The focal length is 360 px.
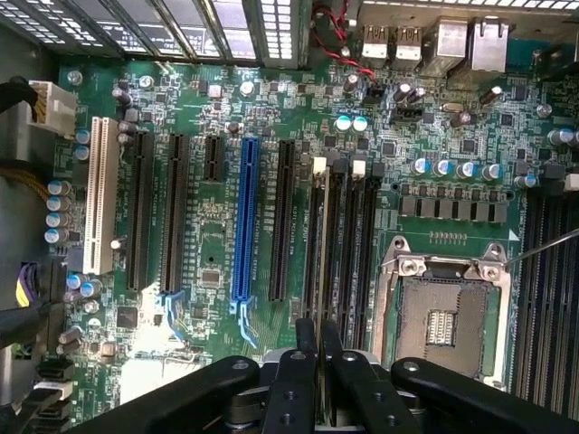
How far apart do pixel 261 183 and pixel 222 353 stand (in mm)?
102

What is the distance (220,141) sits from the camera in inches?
7.64

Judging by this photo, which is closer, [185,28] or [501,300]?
[185,28]

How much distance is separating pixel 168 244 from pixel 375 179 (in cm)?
11.9

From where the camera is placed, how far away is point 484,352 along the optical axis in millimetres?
204

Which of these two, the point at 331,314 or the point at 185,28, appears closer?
the point at 185,28

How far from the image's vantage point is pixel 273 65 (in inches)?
7.90

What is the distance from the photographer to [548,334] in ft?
0.670

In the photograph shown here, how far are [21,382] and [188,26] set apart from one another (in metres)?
0.214

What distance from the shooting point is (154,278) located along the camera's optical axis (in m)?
0.207

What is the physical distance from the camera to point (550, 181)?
197 mm

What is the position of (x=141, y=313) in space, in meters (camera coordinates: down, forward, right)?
(0.054, 0.208, -0.086)

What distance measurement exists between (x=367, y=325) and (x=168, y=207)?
0.131 metres

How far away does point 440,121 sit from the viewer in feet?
0.667

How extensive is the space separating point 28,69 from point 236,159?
0.401 feet

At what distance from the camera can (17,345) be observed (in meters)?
0.170

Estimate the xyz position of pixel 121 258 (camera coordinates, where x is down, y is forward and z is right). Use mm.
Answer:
(22, 207, -98)

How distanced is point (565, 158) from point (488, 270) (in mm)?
80

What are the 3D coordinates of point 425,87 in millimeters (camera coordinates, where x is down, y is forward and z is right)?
(-77, 202, 78)

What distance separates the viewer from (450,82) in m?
0.200
